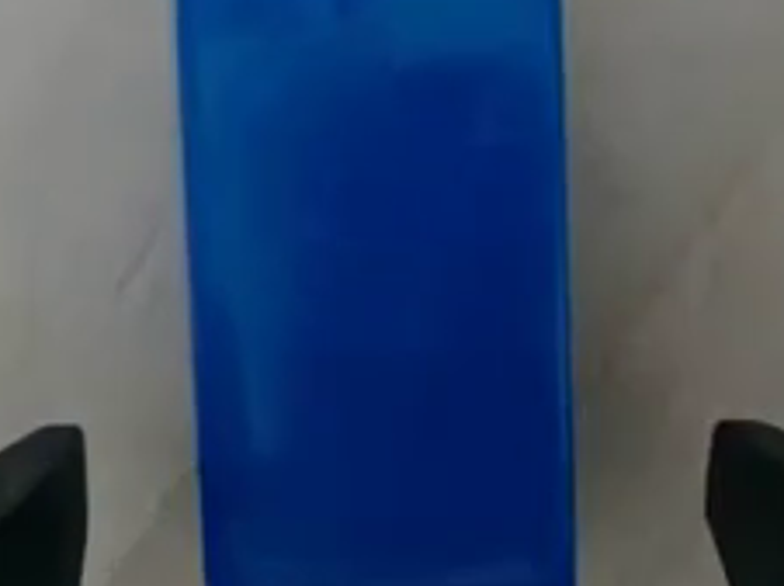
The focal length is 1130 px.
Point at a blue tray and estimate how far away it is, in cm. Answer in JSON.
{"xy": [369, 64], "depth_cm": 9.9}
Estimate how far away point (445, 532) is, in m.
0.102
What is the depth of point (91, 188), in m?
0.120
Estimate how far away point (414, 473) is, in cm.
10.1
